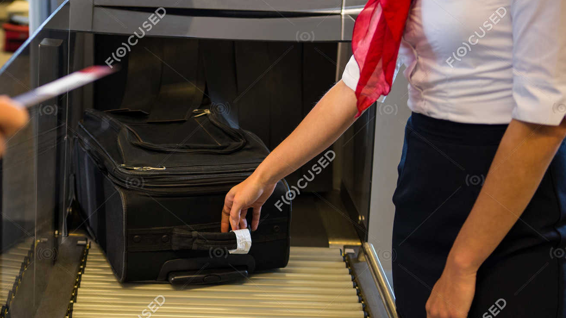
Which is closest to the camera between the black rolling suitcase and the spot at pixel (262, 110)?
=> I'd say the black rolling suitcase.
Which is closest to the camera between the suitcase handle seen at (206, 277) and the spot at pixel (159, 56)?
=> I'd say the suitcase handle seen at (206, 277).
From this vantage point, how far off is the spot at pixel (370, 236)? Roughly is fine.
=> Roughly 7 ft.
Work out how far the spot at pixel (197, 17) is from the camera's viewpoint. Roughly is fine.
=> The depth is 7 ft.
How much is the distance from the spot at pixel (370, 236) to the black rolling suitcase seen at (172, 198)? Roughly is fine.
=> roughly 2 ft
